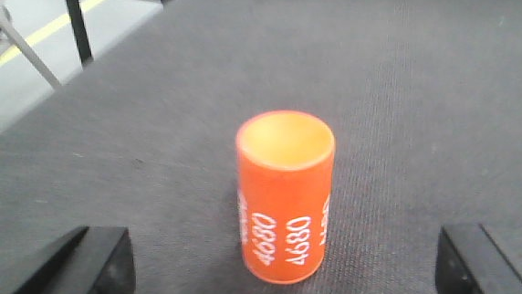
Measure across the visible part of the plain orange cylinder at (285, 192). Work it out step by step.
Real span ≈ 8.2 cm
Opposite edges: (285, 110), (285, 283)
Span in pixels = 283 - 110 = 173 px
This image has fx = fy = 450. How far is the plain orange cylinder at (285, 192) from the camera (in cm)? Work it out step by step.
Depth = focal length × real span / span in pixels = 450 × 8.2 / 173 = 21.3 cm
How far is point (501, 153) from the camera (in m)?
0.312
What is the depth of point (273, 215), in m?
0.188
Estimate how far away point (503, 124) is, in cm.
34.0
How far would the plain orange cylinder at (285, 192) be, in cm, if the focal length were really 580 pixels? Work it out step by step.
Depth = focal length × real span / span in pixels = 580 × 8.2 / 173 = 27.5 cm
